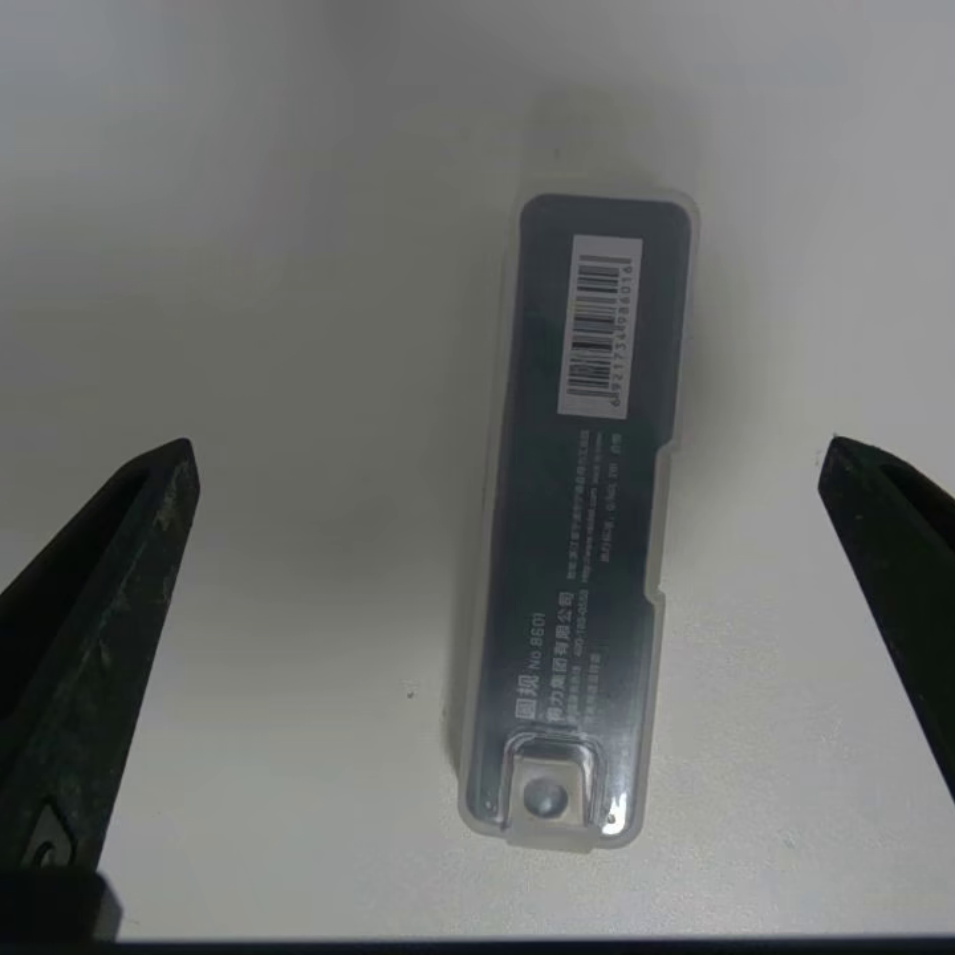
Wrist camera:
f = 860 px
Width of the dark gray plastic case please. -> 3.4 centimeters
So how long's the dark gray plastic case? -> 12.9 centimeters
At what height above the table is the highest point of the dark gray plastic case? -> 1.8 centimeters
